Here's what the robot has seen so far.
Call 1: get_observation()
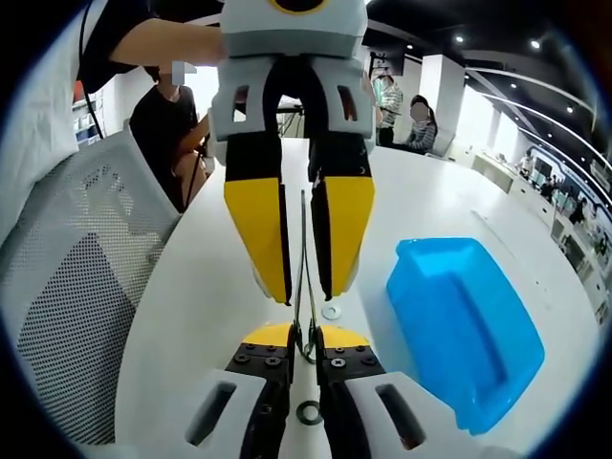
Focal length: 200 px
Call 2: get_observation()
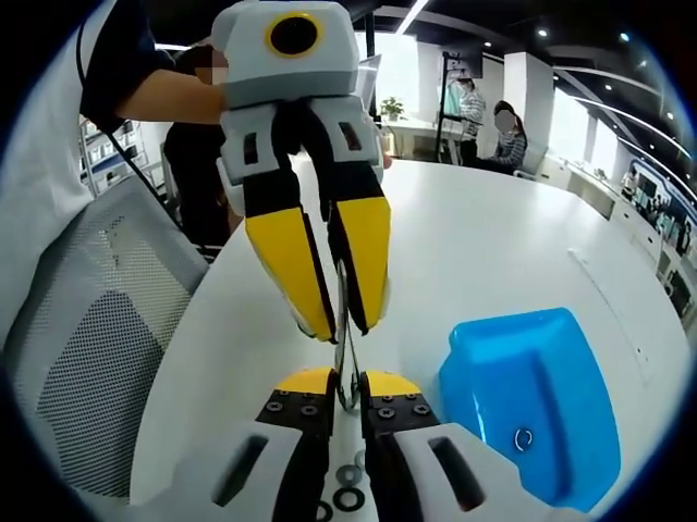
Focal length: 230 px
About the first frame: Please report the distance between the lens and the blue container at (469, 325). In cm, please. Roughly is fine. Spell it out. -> fourteen centimetres
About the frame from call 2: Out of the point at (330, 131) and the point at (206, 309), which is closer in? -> the point at (330, 131)
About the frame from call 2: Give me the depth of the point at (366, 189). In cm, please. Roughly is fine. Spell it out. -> nine centimetres
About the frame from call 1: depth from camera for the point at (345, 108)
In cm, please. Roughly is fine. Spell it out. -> eight centimetres
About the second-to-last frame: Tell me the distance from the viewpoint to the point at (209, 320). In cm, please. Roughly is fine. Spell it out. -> fourteen centimetres
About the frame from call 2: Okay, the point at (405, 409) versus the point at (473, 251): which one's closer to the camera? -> the point at (405, 409)
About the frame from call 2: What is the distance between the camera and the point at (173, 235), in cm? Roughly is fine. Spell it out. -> twenty-two centimetres
